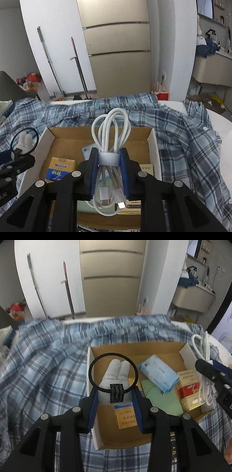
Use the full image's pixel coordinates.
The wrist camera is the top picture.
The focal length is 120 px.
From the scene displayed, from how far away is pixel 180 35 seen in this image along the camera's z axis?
79.0 cm

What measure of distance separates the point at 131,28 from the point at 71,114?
83.0cm

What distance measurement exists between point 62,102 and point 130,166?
0.384 metres

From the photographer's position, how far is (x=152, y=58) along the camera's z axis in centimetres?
140.9

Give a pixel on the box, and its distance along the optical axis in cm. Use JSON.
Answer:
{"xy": [155, 146], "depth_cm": 20.4}

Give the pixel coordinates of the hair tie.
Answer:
(24, 141)

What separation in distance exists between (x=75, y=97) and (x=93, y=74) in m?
0.779

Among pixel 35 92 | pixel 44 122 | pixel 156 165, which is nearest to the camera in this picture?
pixel 156 165

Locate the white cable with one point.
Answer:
(110,130)

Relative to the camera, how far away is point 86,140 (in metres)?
0.267

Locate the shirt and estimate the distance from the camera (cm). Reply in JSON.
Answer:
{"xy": [186, 136], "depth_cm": 22.1}

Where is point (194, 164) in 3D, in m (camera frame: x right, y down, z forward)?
(0.149, 0.089, 0.177)

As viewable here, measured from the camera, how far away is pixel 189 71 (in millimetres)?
1029

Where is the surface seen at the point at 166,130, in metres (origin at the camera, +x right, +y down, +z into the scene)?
(0.117, 0.032, 0.260)

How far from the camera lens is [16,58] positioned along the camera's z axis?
1.949m

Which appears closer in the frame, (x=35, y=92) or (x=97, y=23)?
(x=97, y=23)

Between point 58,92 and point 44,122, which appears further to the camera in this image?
point 58,92

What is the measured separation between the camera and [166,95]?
1.240m

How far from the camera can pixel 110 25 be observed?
2.396ft

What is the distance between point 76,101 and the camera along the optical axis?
1.290ft

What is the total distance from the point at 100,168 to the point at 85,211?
0.384 feet
